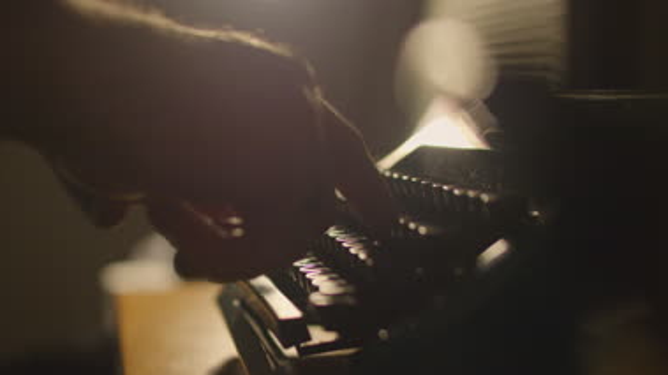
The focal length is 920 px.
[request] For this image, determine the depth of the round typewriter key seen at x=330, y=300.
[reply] 30.1 centimetres
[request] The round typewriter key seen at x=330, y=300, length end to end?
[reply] 1.5 centimetres
